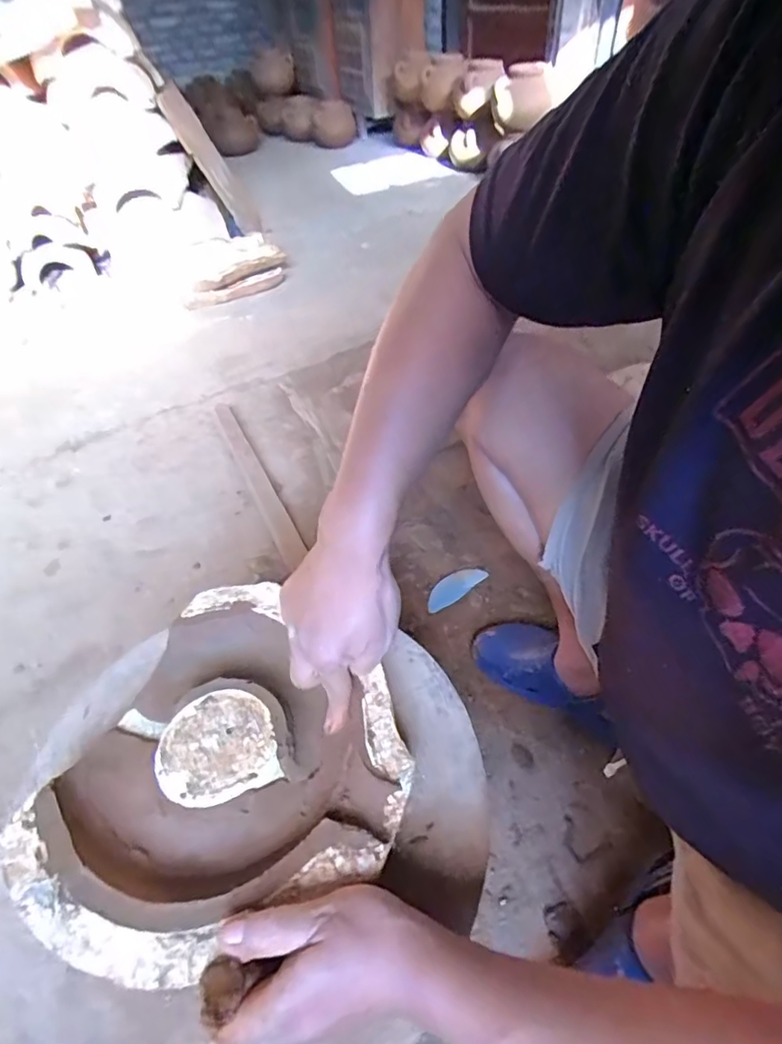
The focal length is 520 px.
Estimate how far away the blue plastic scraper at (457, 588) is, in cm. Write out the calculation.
Edges: (427, 611), (487, 571)
Physical size ≈ 12.5 cm
Size in pixels = √((487 − 427)² + (611 − 571)²) = 72 px
Distance = focal length × physical size ÷ size in pixels = 520 × 12.5 ÷ 72 = 90.3 cm
